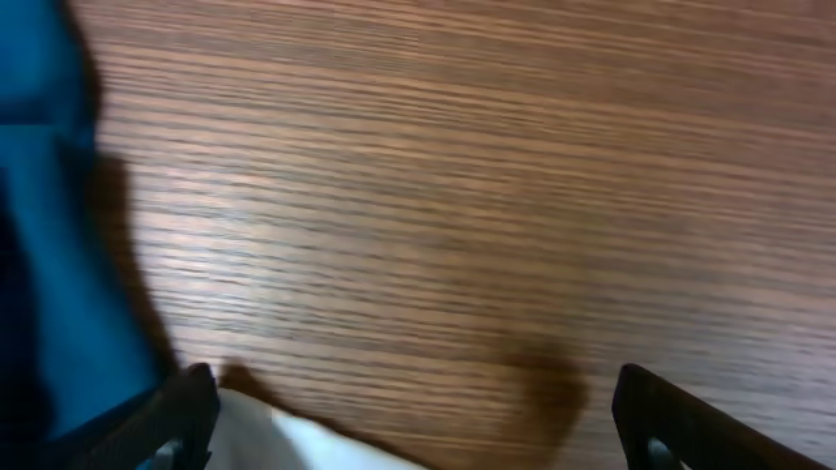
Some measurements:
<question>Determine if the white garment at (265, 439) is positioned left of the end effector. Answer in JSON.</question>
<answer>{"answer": true}</answer>
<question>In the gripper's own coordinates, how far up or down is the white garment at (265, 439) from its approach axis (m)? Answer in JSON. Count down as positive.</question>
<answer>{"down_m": 0.019}</answer>
